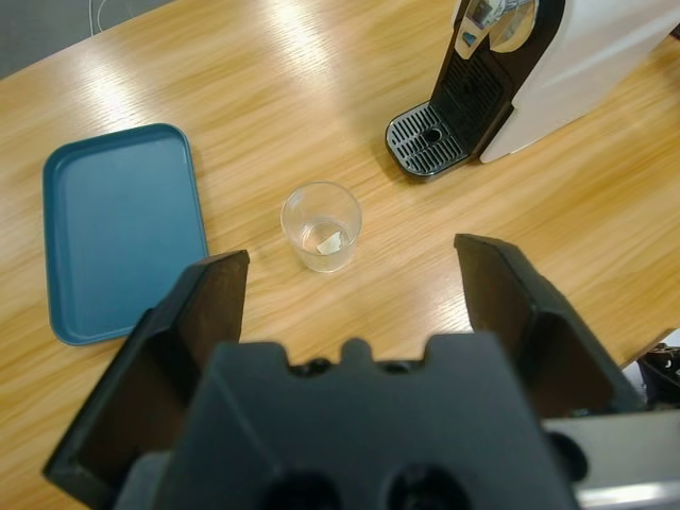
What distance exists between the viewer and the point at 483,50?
10.51 inches

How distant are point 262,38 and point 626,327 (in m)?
0.564

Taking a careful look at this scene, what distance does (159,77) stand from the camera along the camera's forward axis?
398mm

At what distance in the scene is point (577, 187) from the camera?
379 millimetres

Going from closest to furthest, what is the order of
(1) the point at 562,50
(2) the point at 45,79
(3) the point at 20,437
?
1. (1) the point at 562,50
2. (3) the point at 20,437
3. (2) the point at 45,79

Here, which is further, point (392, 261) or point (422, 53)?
point (422, 53)

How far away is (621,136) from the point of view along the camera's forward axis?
396 mm

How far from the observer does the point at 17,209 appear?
0.358m

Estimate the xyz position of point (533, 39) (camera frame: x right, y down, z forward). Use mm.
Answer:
(135, -171, 225)

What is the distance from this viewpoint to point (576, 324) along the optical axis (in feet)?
0.231

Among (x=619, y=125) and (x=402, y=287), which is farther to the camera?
(x=619, y=125)

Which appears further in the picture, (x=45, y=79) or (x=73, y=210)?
(x=45, y=79)

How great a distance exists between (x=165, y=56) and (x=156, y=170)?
0.165 metres

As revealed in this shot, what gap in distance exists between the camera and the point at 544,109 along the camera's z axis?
12.22 inches

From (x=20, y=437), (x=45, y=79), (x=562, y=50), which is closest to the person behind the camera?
(x=562, y=50)

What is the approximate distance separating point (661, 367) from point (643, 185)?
221mm

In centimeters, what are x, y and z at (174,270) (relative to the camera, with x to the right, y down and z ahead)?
(-18.9, -0.6, 34.6)

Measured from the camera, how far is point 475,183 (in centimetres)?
37.8

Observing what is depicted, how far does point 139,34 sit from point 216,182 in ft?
0.814

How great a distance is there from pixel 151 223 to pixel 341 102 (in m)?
0.270

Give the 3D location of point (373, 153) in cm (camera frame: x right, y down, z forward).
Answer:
(3.2, -14.8, 38.3)

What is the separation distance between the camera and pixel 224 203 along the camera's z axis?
366mm

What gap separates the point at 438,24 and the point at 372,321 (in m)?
0.410
